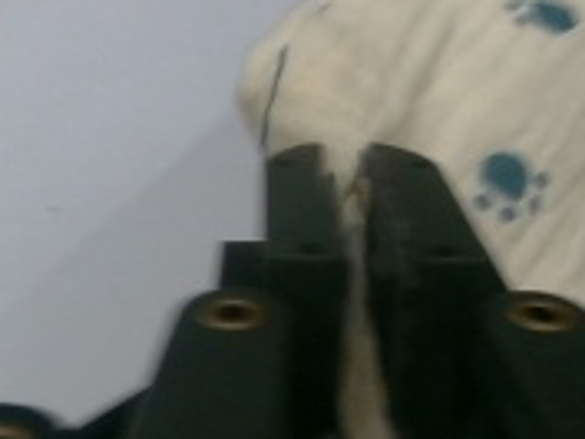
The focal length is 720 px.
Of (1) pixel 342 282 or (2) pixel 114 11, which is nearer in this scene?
(1) pixel 342 282

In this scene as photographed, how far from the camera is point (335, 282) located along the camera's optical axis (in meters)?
0.083

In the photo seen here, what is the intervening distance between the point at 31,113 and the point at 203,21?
0.268 feet

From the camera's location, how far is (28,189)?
26.7 centimetres

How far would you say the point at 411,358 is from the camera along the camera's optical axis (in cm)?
8.1

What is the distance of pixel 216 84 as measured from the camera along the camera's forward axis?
0.946ft

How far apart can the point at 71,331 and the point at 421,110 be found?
0.447ft

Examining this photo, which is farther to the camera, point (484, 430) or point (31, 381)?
point (31, 381)

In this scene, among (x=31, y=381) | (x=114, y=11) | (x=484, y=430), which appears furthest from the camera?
(x=114, y=11)

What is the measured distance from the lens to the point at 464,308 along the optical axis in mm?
81

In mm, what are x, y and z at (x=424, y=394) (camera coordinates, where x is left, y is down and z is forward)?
(-15, 20, 82)

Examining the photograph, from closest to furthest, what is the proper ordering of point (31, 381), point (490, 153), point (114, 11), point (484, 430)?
point (484, 430), point (490, 153), point (31, 381), point (114, 11)

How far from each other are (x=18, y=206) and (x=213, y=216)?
7.3cm

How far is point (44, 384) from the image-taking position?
0.729ft

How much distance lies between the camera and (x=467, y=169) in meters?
0.161

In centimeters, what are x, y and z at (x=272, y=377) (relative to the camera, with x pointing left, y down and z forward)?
(0.2, 1.5, 6.6)

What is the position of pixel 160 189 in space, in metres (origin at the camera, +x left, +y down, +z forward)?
(0.048, -0.011, 0.262)

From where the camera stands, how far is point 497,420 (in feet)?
0.228

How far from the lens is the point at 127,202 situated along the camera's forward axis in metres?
0.259

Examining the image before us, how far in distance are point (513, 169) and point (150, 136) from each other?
0.155 m

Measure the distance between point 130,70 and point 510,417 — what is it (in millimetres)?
260

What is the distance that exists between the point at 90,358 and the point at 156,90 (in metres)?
0.115
